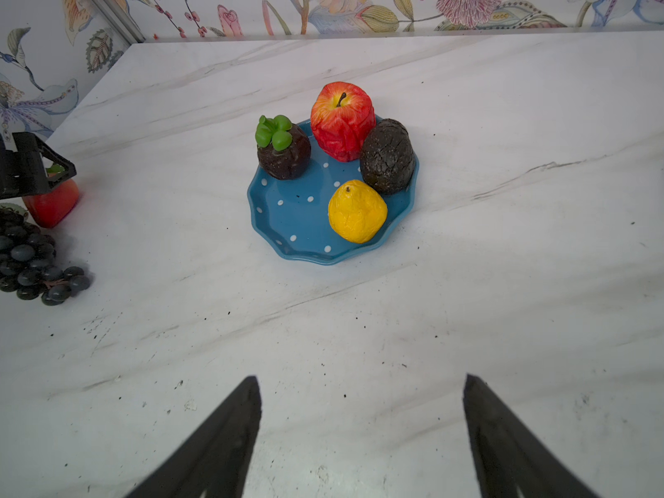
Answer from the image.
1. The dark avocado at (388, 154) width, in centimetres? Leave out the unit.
5.3
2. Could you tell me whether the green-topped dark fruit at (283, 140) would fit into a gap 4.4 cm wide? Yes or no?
No.
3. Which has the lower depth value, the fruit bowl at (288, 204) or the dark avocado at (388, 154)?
dark avocado
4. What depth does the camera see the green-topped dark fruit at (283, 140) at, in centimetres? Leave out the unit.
29.6
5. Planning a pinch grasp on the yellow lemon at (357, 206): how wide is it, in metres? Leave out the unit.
0.052
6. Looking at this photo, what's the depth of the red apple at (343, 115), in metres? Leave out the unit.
0.284
